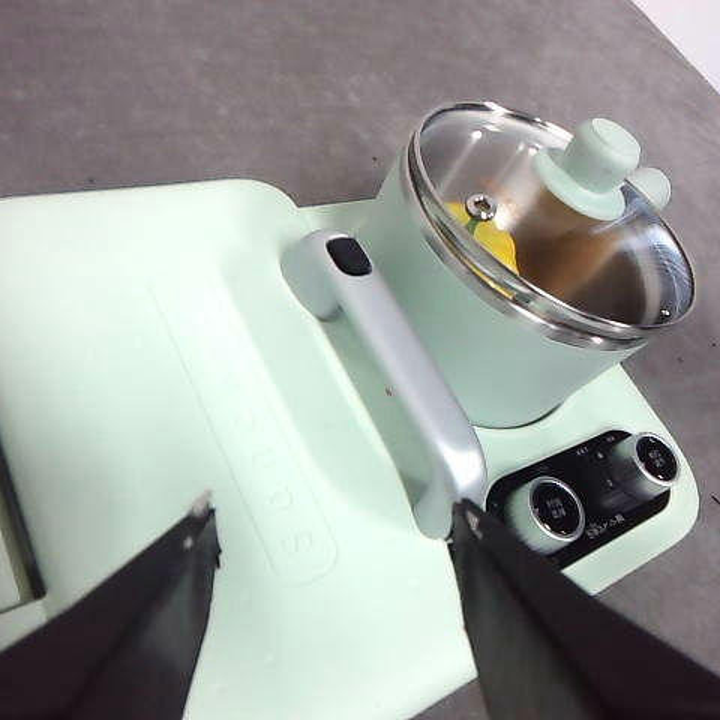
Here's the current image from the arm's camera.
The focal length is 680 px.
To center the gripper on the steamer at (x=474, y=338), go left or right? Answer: Right.
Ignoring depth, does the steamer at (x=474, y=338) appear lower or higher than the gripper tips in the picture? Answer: Higher.
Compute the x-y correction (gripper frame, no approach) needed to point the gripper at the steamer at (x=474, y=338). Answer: 2.5 in right; 1.1 in down.
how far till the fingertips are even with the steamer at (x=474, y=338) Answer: 7.2 in.
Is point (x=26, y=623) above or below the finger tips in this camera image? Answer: Below.
